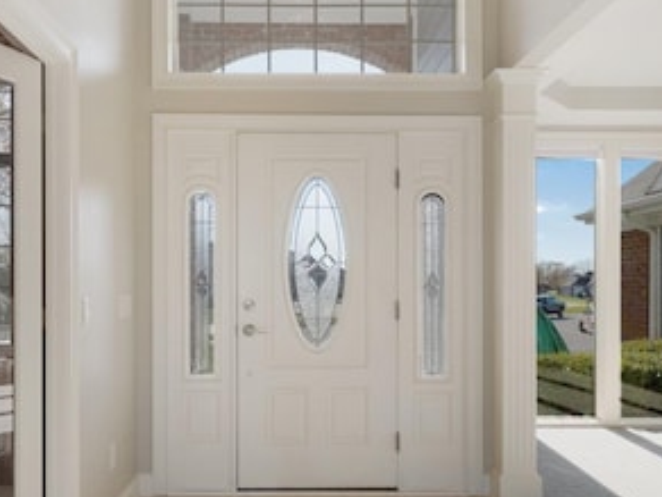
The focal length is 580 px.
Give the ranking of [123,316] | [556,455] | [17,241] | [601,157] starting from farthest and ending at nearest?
[601,157]
[556,455]
[123,316]
[17,241]

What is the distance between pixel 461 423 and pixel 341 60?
7.44ft

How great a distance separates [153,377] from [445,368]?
171cm

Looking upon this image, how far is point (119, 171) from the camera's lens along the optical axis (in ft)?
9.95

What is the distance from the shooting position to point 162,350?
329 centimetres

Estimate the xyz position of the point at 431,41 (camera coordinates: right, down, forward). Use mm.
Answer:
(591, -1226, 3708)

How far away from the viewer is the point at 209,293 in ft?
11.1

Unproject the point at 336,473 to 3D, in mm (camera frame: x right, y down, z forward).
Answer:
(22, 1330, 3328)

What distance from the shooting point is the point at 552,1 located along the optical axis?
2.93 metres

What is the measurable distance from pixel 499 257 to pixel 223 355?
65.4 inches

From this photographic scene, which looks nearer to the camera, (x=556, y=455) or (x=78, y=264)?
(x=78, y=264)

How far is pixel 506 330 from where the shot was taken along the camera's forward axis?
3246mm

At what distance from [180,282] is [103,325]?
705 mm

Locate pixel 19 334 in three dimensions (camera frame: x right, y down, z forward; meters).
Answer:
(-1.16, 0.33, 2.07)

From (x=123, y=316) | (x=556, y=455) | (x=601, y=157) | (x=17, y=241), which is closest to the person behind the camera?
(x=17, y=241)

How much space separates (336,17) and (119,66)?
1.37 m

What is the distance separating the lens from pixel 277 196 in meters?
3.44

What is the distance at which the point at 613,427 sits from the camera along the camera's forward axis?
5089 mm

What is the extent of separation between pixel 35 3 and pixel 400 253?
86.4 inches

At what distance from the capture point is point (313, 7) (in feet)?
12.1

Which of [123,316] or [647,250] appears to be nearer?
[123,316]

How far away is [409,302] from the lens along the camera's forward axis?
343cm

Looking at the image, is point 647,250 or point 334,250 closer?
point 334,250
